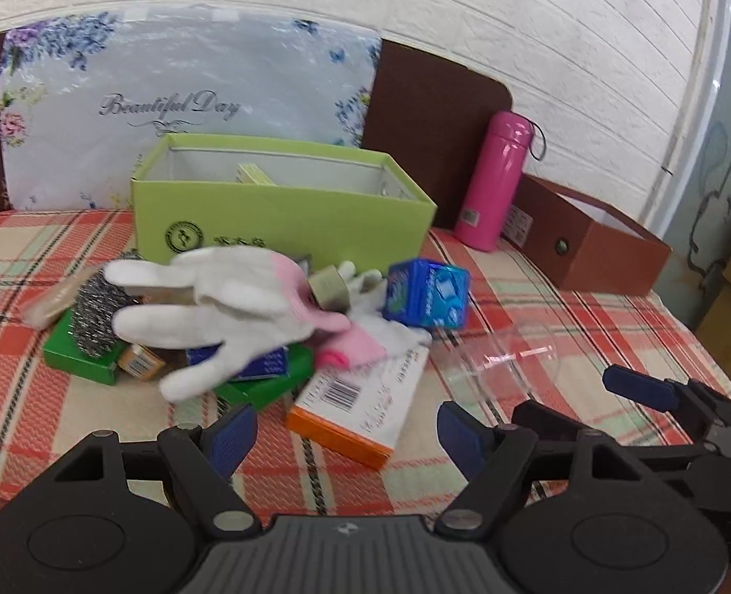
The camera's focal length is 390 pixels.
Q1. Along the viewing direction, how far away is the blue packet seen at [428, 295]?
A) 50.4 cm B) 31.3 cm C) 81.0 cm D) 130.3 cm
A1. B

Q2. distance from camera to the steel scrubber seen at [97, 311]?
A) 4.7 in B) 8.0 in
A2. B

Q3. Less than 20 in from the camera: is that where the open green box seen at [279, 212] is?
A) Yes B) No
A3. A

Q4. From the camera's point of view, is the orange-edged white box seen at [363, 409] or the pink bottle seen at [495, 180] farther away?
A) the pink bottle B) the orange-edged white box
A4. A

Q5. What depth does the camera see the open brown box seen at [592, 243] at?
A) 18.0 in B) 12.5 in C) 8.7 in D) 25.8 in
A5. A

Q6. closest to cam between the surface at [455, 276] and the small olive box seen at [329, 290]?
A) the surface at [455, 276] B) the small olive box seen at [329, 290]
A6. B

